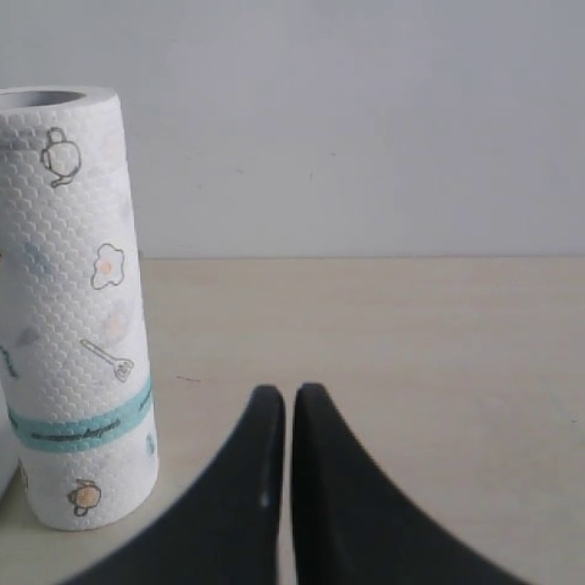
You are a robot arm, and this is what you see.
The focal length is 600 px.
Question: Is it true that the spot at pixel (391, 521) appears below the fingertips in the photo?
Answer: Yes.

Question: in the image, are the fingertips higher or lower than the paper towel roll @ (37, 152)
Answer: The fingertips are lower in the image.

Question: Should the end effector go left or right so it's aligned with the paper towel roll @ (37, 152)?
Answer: Left, as far as I can tell.

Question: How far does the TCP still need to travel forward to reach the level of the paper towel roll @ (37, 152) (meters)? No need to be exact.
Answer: Roughly 0.17 m.

